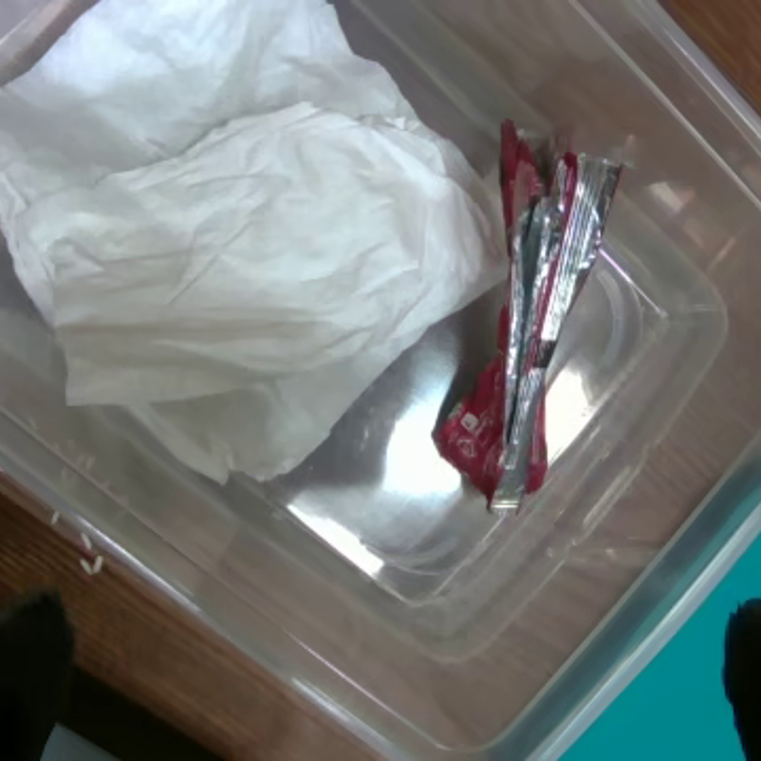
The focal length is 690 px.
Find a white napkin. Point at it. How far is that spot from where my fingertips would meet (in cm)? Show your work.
Where the fingertips would meet: at (396, 626), depth ≈ 9.5 cm
White napkin: at (214, 172), depth ≈ 22.5 cm
Forward = object depth - fingertip depth = 22.5 - 9.5 = 13.0 cm
Right of the fingertips ≈ -6.1 cm
Down from the fingertips ≈ -10.3 cm
Total distance = sqrt(forward^2 + right^2 + down^2) = sqrt(13.0^2 + (-6.1)^2 + (-10.3)^2) = 17.7 cm
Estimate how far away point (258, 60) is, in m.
0.236
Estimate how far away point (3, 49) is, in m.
0.240
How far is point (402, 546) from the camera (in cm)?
27.5
